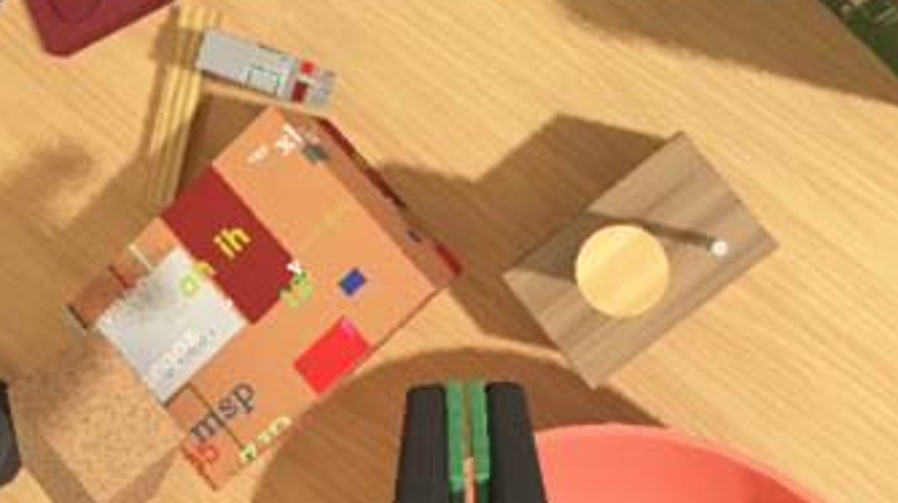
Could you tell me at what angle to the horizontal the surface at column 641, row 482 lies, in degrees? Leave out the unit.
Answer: 40
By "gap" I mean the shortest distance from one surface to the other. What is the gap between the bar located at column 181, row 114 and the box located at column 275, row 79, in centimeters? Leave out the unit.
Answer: 1.5
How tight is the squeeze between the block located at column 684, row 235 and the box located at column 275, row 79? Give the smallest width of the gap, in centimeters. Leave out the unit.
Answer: 9.5
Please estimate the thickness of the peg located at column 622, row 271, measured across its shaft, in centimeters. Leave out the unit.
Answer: 2.3
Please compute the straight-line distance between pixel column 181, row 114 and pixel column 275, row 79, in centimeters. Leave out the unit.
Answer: 6.5
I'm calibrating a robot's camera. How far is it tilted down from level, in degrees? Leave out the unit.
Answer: 80
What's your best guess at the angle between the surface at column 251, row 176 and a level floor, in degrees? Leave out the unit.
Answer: 0
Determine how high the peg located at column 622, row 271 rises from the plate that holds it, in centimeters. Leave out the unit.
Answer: 5.3
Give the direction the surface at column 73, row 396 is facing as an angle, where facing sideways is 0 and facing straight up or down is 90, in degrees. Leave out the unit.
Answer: 48
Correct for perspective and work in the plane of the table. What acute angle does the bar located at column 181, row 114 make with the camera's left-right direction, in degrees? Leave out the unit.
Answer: 77
